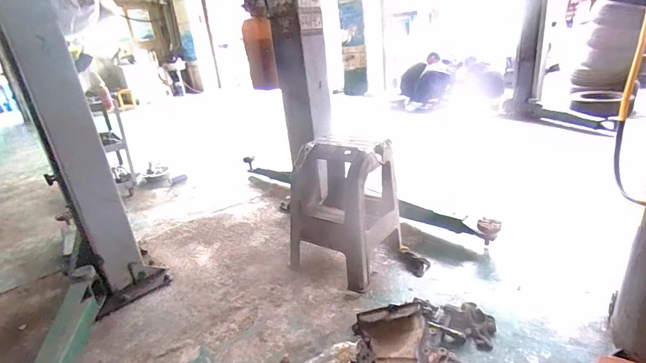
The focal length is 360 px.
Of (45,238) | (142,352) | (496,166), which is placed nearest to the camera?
(142,352)

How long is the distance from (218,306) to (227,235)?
2.112ft

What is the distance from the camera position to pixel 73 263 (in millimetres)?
1628

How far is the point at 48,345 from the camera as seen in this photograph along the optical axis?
127.1 centimetres

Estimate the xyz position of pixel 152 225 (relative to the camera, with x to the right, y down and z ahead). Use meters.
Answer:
(-1.117, 0.291, 2.363)

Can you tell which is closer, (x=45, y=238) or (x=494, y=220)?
(x=494, y=220)

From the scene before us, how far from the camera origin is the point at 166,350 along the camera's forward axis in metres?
1.381

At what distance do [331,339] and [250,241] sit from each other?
86.6 cm

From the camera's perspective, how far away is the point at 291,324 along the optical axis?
4.775 ft

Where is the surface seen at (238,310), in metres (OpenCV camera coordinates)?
(-0.364, 0.554, 1.547)

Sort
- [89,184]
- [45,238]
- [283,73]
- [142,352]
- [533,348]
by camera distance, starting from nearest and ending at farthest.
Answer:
[533,348] → [142,352] → [89,184] → [283,73] → [45,238]

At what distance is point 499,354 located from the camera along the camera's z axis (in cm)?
121.1

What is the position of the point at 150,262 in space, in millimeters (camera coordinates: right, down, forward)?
(-915, 431, 1914)

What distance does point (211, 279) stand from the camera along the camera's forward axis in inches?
69.72

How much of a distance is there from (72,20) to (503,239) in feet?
6.667

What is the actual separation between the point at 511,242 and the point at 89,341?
5.948 feet

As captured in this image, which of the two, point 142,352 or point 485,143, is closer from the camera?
point 142,352

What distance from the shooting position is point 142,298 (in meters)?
1.695

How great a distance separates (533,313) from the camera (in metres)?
1.355

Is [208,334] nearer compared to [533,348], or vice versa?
[533,348]

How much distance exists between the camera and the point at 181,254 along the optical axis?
6.626ft

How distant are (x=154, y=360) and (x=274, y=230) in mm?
924

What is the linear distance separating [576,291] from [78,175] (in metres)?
2.120
